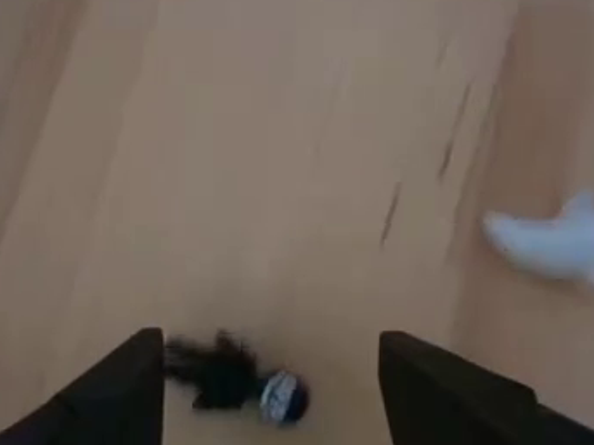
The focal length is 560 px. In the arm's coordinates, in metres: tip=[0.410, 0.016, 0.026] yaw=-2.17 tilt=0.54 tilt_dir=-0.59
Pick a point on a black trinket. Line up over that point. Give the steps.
Black trinket: pixel (241, 386)
Where the gripper would land: (288, 363)
Error right in the image ~ -0.012 m
Error up in the image ~ -0.006 m
Image right, in the arm's axes = (cos(yaw), sin(yaw)) = (cos(-2.17), sin(-2.17)) = (-0.564, -0.826)
Image up, in the arm's axes = (-sin(yaw), cos(yaw)) = (0.826, -0.564)
Move = error right * image right + error up * image up = -0.012 * (-0.564, -0.826) + (-0.006) * (0.826, -0.564) = (0.002, 0.013) m
New position = tip + move = (0.410, 0.016) + (0.002, 0.013) = (0.412, 0.029) m
Distance to move = sqrt(0.002**2 + 0.013**2) = 0.013 m
Lined up before moving (within 0.02 m)? 0.013 < 0.02, so yes
